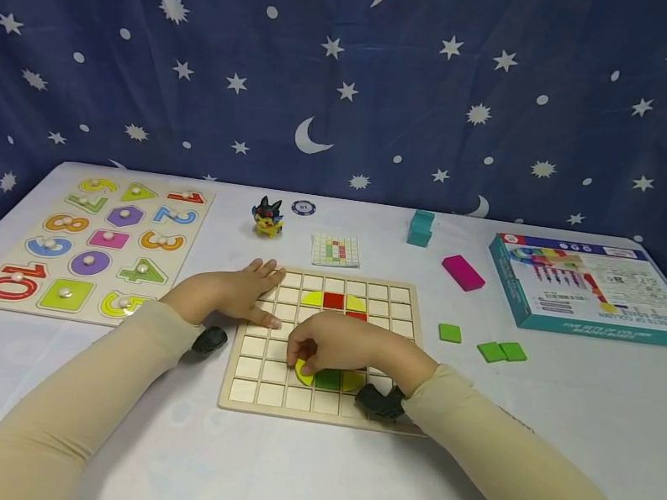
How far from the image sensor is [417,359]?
363 mm

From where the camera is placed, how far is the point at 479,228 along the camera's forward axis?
0.689m

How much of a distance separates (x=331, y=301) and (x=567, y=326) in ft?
0.995

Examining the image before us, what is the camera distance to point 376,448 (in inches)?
15.53

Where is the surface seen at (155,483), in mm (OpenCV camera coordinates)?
(-158, 230, 331)

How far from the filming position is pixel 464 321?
1.768 ft

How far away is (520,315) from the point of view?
0.547 meters

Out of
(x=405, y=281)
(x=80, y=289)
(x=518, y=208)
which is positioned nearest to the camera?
(x=80, y=289)

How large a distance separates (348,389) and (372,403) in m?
0.041

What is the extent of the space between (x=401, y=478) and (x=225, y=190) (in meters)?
0.512

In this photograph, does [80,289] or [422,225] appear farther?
[422,225]

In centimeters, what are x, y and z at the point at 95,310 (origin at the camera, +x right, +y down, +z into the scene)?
(-27.8, 7.9, 44.0)

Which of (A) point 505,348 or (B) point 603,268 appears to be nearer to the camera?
(A) point 505,348

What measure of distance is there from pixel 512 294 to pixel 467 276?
63 millimetres

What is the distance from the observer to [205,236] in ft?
1.870

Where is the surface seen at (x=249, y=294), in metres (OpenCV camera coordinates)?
(-0.095, 0.055, 0.440)

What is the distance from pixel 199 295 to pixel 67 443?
0.166 metres

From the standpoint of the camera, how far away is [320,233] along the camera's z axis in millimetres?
623

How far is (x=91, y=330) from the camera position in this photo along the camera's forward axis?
0.427 m

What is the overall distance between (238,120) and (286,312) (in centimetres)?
32.2

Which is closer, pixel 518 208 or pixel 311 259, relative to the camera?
pixel 311 259

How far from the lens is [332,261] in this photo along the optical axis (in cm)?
58.3

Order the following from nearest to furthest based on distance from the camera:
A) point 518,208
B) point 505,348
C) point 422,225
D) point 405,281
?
point 505,348 → point 405,281 → point 422,225 → point 518,208
